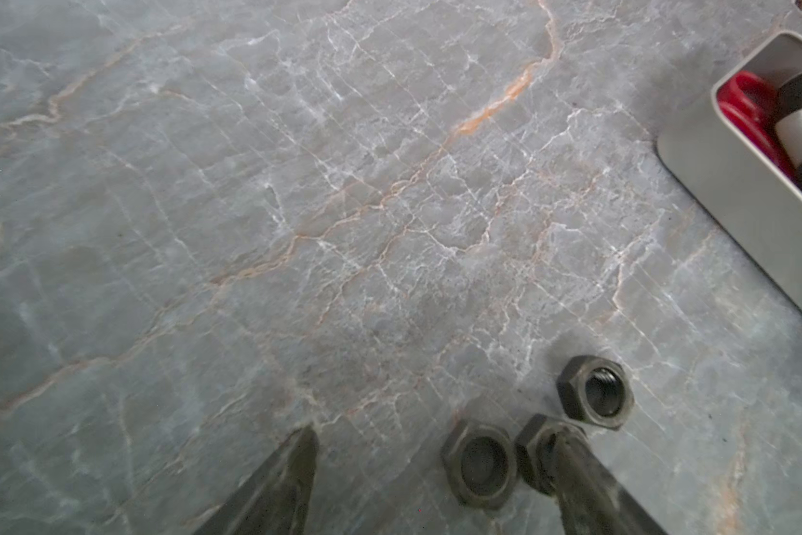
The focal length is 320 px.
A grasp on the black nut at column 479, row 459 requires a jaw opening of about 1 inch.
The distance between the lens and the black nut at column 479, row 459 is 4 inches.
